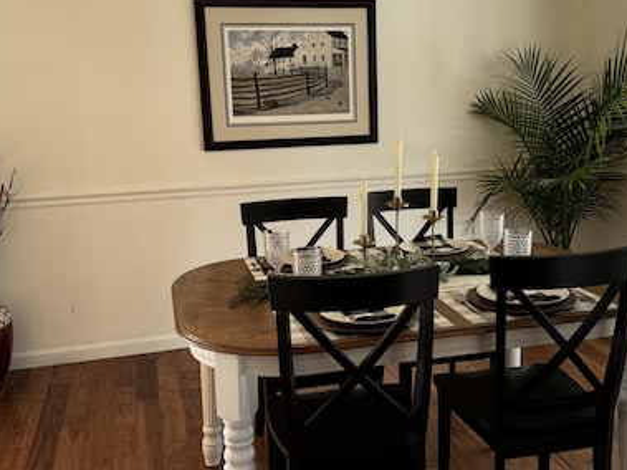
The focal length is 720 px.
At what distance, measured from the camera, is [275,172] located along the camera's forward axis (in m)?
4.08

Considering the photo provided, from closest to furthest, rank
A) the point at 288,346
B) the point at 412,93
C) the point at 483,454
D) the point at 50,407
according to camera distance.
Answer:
the point at 288,346
the point at 483,454
the point at 50,407
the point at 412,93

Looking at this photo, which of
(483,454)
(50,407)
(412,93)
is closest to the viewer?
(483,454)

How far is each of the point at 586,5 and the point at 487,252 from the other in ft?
7.64

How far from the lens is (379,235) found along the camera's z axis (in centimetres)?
407

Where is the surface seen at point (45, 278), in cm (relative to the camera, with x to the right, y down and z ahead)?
(-141, 23, 391)

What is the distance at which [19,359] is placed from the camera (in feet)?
12.9

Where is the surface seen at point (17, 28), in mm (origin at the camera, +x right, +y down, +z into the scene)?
(-1471, -1028, 3653)

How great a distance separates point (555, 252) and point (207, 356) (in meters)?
1.54

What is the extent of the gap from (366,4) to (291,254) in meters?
1.99

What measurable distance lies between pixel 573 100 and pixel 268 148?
174 cm

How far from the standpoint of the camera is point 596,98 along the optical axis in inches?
163

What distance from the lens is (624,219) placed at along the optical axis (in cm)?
410

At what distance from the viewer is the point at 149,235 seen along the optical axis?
157 inches

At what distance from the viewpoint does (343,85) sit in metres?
4.06

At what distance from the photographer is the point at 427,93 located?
13.8 feet

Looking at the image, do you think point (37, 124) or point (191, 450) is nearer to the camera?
point (191, 450)

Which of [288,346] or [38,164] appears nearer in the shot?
[288,346]

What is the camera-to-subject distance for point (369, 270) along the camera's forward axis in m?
2.36

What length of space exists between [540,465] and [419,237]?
40.1 inches

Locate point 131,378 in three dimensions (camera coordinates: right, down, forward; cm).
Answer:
(-92, 72, 376)

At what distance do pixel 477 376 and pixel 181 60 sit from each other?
2.36 m
